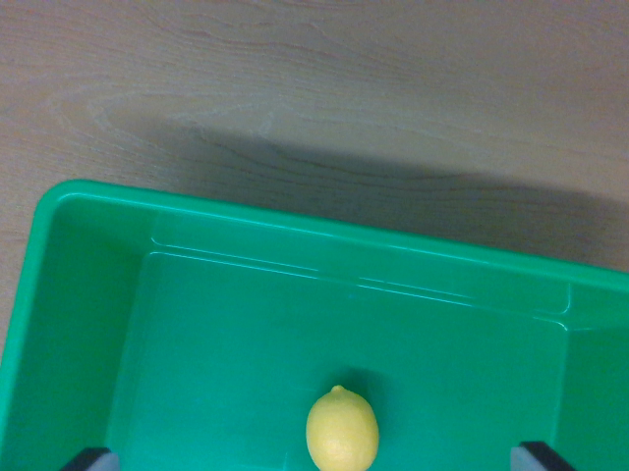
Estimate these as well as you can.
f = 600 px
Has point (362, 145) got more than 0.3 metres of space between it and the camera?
yep
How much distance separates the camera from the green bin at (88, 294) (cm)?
41.8 centimetres
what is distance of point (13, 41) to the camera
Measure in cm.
50.6 centimetres
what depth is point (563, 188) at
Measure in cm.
49.1 centimetres
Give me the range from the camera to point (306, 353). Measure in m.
0.479 metres
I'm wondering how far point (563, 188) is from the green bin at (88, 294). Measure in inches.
14.7 inches
